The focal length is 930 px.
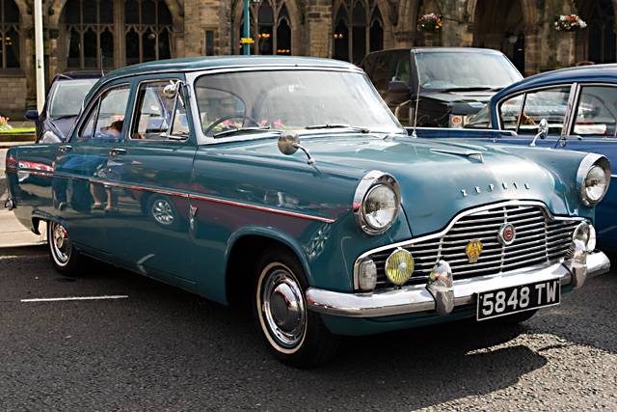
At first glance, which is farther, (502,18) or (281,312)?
(502,18)

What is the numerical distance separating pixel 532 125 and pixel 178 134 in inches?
136

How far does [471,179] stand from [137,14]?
26746 millimetres

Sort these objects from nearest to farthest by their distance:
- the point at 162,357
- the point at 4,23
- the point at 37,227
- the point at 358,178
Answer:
the point at 358,178 < the point at 162,357 < the point at 37,227 < the point at 4,23

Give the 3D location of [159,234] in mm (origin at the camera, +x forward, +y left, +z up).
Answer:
(5777, 922, -179)

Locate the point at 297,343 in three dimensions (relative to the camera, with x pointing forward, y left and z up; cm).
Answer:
(492, 6, -73)

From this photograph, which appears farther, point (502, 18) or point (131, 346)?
point (502, 18)

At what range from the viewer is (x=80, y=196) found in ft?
22.2

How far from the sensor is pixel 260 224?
16.1ft

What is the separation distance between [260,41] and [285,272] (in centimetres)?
2632

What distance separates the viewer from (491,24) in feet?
112

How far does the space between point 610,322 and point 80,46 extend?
2628 centimetres

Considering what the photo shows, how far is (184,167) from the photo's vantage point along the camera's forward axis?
18.3ft

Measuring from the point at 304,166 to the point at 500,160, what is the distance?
109cm

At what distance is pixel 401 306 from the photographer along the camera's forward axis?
172 inches

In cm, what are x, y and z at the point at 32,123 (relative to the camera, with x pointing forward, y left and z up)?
(2827, 836, 251)

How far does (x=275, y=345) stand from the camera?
5.05 metres

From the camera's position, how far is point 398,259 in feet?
14.5

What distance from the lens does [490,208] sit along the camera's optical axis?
4703mm

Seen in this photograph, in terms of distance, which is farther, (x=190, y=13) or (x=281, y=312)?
(x=190, y=13)

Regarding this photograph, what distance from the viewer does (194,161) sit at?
18.2 ft

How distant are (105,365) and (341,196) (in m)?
1.71

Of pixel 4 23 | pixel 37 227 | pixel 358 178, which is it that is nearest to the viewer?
pixel 358 178
